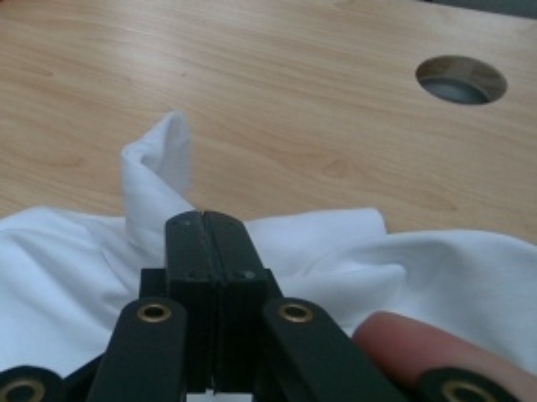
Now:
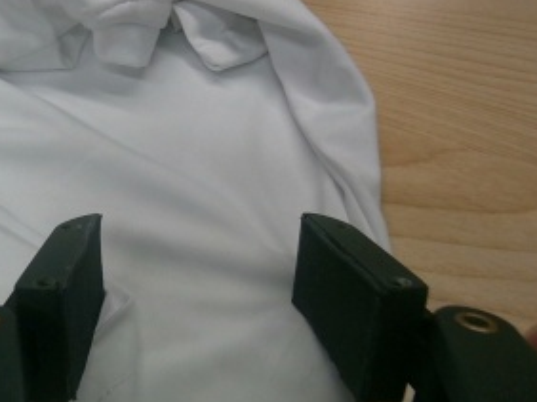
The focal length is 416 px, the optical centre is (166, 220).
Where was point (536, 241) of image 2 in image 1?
out of view
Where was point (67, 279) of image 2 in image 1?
on the gripper
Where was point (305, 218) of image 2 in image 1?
on the gripper
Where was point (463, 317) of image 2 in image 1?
on the gripper
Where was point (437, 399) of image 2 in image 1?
on the gripper
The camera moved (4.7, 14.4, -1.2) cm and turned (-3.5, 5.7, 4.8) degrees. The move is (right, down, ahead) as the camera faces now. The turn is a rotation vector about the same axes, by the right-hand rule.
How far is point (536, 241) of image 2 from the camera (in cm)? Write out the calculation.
In image 1: out of view, so can't triangulate
Estimated depth ~ 11.4 cm
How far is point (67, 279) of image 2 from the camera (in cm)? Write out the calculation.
In image 1: it moves with the camera, so can't triangulate
Estimated depth ~ 6.7 cm
